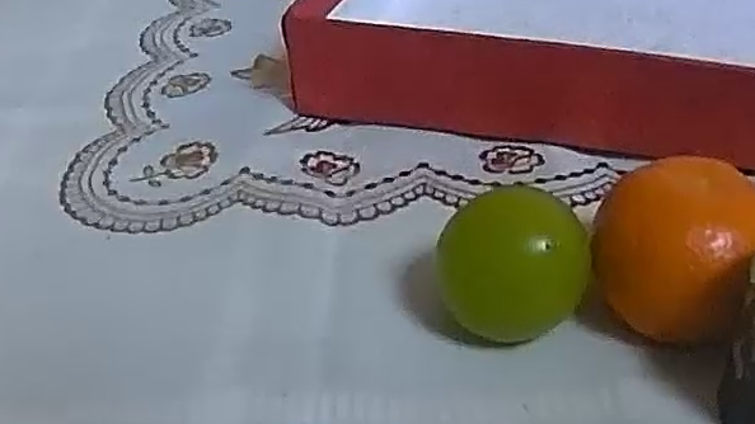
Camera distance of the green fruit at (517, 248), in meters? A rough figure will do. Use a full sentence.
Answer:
The z-distance from the camera to the green fruit at (517, 248) is 0.19m.
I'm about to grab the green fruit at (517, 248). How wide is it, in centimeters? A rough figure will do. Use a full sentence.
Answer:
The true width of the green fruit at (517, 248) is 3cm.
